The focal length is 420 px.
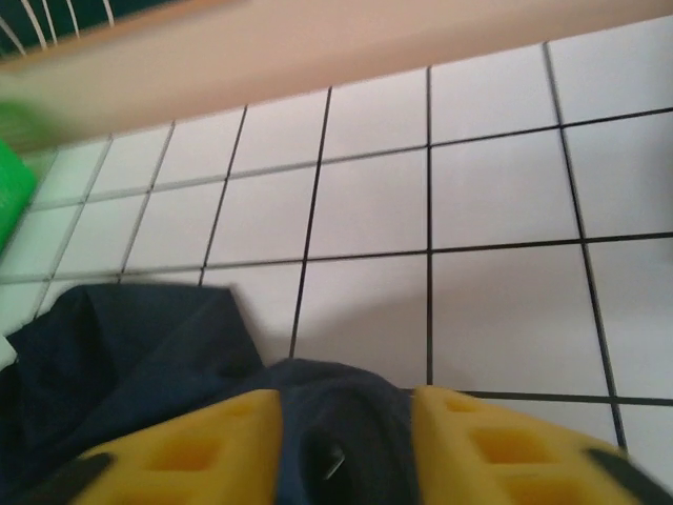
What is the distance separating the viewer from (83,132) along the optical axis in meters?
0.54

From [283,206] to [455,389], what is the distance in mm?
211

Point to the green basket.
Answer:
(11,179)

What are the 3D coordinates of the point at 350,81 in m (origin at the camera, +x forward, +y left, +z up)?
(0.421, -0.015, 0.179)

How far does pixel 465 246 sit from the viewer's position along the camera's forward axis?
0.30m

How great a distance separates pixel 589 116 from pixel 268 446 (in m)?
0.34

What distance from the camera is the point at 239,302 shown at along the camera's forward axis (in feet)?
1.12

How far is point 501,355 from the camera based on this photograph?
0.837 ft

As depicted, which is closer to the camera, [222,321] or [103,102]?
[222,321]

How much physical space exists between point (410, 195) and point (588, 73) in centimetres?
17.2

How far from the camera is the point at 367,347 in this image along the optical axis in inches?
11.28

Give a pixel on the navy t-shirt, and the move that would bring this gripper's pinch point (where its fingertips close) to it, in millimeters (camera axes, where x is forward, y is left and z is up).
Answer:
(137, 358), offset (246, 165, -49)

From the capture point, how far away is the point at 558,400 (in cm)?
23.4

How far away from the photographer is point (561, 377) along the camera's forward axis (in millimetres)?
239

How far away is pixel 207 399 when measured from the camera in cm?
29.0

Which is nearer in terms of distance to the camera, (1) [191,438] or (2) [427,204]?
(1) [191,438]

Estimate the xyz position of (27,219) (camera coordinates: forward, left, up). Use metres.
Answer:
(0.505, 0.379, 0.046)

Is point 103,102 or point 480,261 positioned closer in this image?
point 480,261

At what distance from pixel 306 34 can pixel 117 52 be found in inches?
8.14
